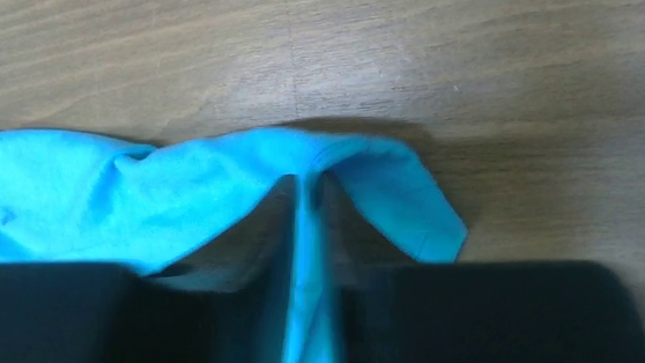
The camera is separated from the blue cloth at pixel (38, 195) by 26 cm.
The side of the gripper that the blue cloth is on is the left.
